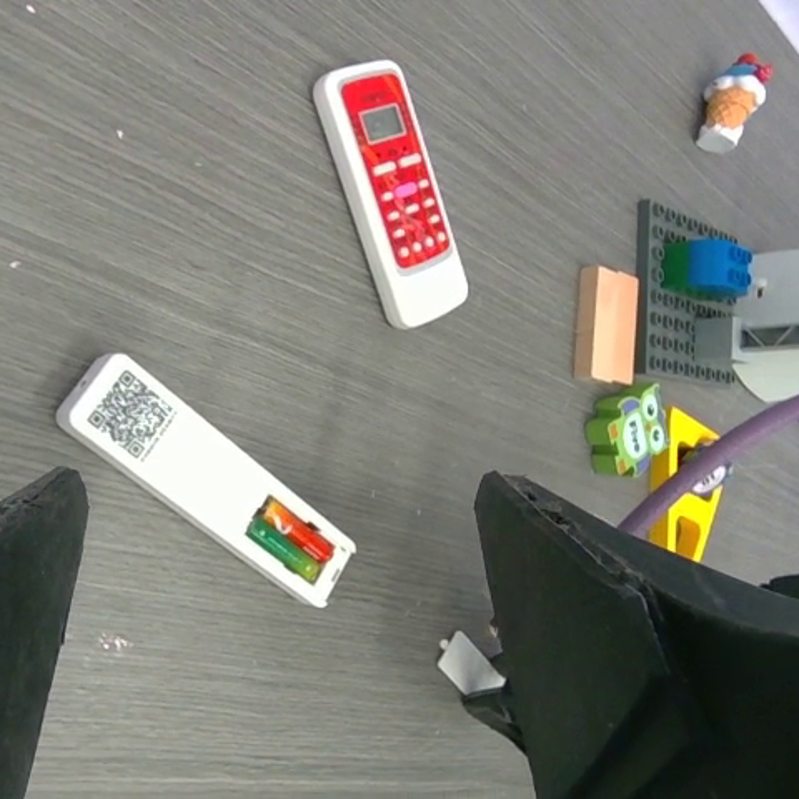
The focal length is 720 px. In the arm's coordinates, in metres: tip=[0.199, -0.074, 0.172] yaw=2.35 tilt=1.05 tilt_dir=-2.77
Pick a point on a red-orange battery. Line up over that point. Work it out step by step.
Red-orange battery: at (280, 516)
Going straight down, the gripper lands at: (61, 463)
Error right in the picture ≈ 0.091 m
Error up in the picture ≈ -0.025 m
Picture right, in the arm's axes = (cos(yaw), sin(yaw)) = (cos(2.35), sin(2.35)) = (-0.703, 0.711)
Picture up, in the arm's axes = (-sin(yaw), cos(yaw)) = (-0.711, -0.703)
Move = error right · picture right + error up · picture up = 0.091 · (-0.703, 0.711) + (-0.025) · (-0.711, -0.703) = (-0.046, 0.082) m
New position = tip + move = (0.199, -0.074) + (-0.046, 0.082) = (0.153, 0.008) m
Distance to move = √((-0.046)² + 0.082²) = 0.094 m
Lined up to begin with (within 0.02 m)? 0.094 ≥ 0.02, so no
